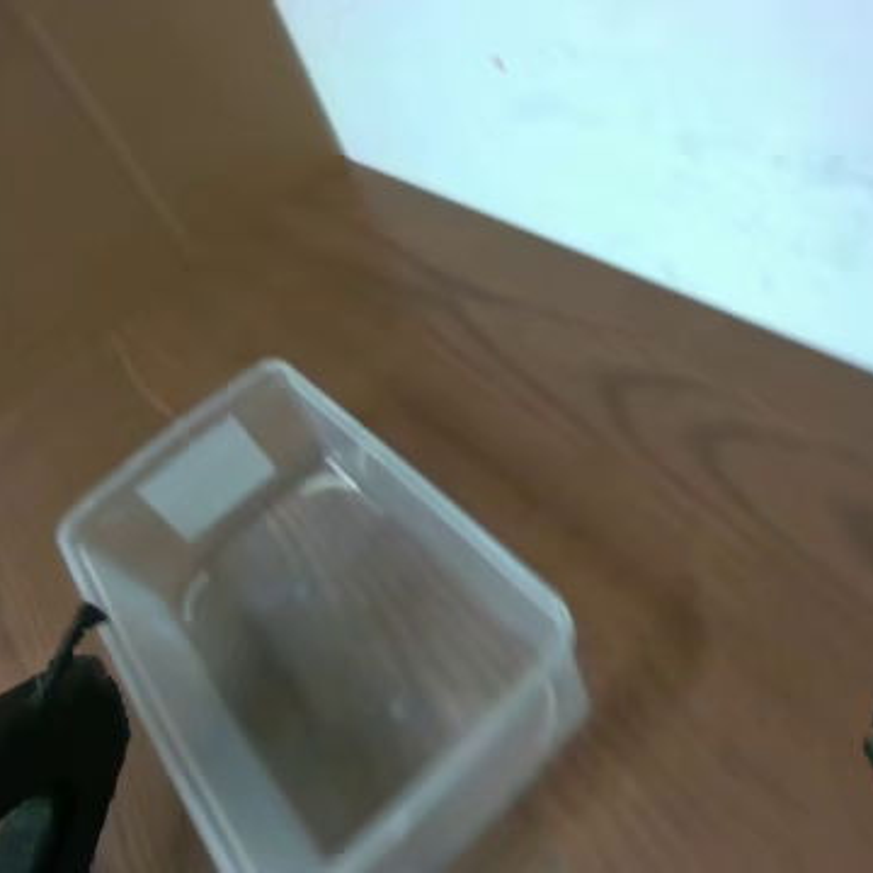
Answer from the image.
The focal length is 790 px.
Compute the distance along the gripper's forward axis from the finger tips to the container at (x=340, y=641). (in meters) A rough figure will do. approx. 0.33 meters
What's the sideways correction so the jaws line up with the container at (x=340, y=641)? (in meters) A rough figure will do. 0.10 meters left
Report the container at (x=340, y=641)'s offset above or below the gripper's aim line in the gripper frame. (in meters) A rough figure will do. 0.26 meters down
